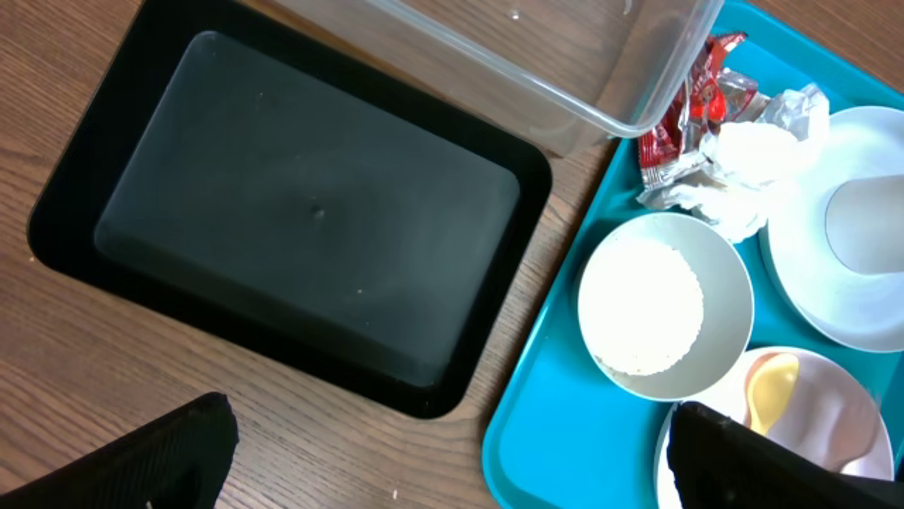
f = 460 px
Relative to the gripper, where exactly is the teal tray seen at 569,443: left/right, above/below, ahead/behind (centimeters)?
8.4 cm to the right, 19.2 cm down, 16.5 cm forward
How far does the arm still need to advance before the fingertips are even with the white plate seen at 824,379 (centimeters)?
19.3 cm
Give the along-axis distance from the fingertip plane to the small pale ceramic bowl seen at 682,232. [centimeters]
21.7 cm
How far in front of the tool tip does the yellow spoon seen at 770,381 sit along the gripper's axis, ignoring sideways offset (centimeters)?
19.3 cm
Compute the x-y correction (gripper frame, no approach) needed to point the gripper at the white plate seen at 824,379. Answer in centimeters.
27.5 cm to the right, 15.9 cm down
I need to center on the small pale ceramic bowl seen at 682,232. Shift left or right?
right
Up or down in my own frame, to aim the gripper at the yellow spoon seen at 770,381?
down
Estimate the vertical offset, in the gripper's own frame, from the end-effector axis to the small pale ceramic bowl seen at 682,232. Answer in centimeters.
5.0 cm down
